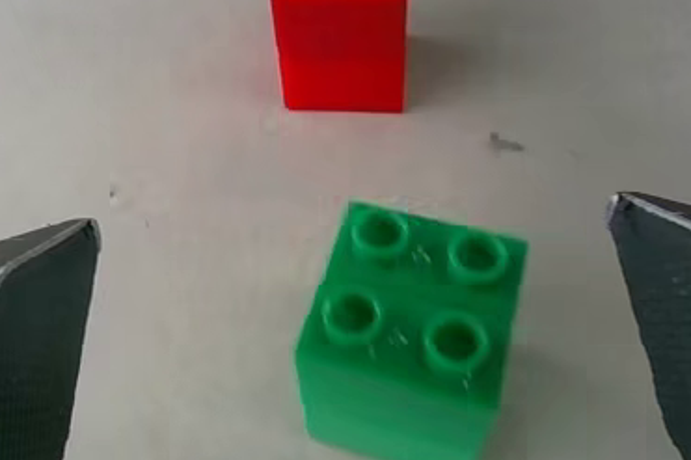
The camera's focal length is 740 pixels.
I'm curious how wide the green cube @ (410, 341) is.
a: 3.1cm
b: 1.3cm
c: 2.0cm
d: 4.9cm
a: 3.1cm
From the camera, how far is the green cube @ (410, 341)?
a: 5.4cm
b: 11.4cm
b: 11.4cm
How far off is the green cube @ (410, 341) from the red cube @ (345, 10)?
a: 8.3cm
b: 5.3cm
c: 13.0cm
a: 8.3cm
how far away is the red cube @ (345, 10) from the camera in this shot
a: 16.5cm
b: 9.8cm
a: 16.5cm
